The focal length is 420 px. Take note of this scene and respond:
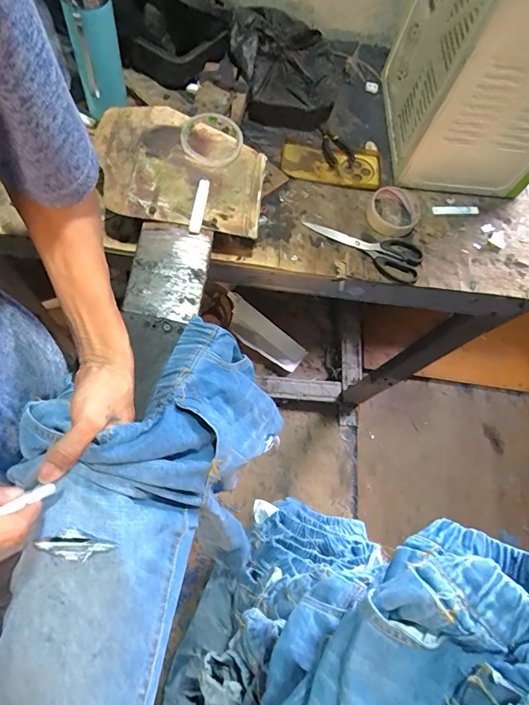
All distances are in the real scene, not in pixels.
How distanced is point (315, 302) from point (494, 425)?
2.508 feet

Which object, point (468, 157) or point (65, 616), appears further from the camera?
point (468, 157)

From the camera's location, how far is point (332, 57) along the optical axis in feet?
2.32

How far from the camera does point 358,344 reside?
1424mm

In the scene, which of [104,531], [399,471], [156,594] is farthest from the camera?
[399,471]

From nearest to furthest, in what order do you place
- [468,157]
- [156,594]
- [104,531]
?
1. [104,531]
2. [156,594]
3. [468,157]

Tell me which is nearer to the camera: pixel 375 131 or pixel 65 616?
pixel 65 616

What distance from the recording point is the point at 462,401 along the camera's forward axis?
4.905 ft

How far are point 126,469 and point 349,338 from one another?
3.758 feet

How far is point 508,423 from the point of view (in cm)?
148.6

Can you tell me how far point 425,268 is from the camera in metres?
0.65

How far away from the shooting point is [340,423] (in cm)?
140.9

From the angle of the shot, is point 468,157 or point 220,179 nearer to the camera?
point 220,179

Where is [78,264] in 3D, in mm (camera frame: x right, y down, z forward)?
(-171, -81, 381)

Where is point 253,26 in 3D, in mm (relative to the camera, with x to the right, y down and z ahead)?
(-18, -508, 652)

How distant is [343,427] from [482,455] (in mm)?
499

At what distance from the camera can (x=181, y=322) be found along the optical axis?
51.6cm

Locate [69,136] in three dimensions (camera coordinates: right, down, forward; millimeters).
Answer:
(-143, -158, 303)

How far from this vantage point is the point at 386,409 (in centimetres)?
147.1

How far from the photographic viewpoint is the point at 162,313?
517 mm

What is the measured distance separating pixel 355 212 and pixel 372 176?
0.07 metres

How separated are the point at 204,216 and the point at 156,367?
0.708 feet

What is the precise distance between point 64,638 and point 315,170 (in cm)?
68.0
